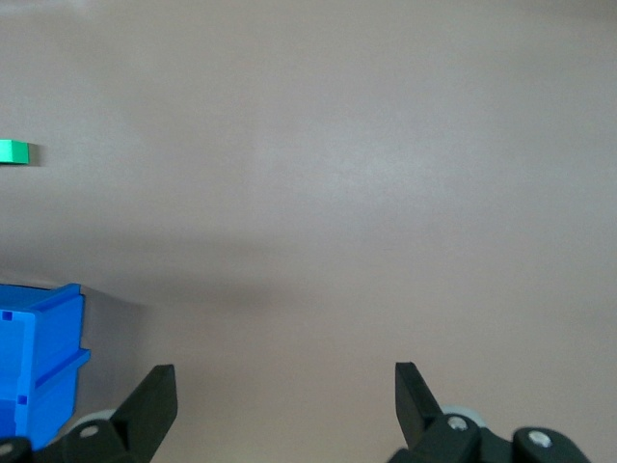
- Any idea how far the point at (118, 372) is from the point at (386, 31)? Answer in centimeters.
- ~75.2 cm.
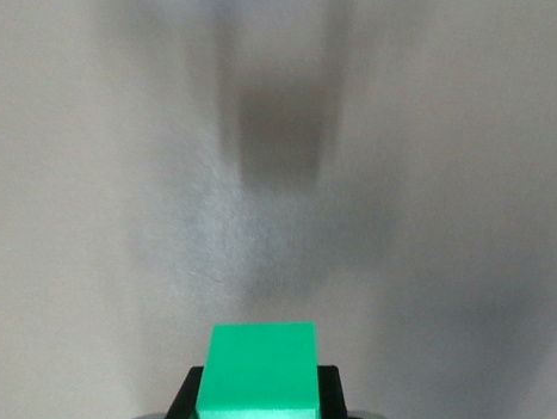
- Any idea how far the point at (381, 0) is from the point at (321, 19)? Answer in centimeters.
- ~2.5 cm.
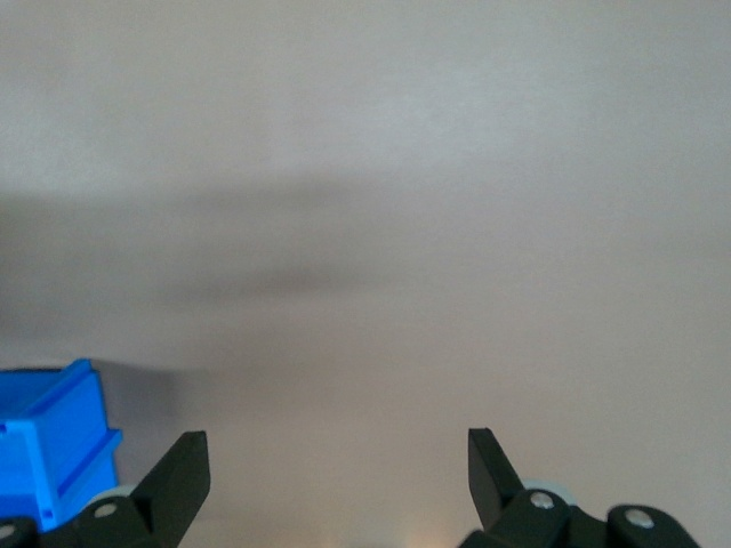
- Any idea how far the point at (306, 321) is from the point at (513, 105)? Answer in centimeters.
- ~38.3 cm.
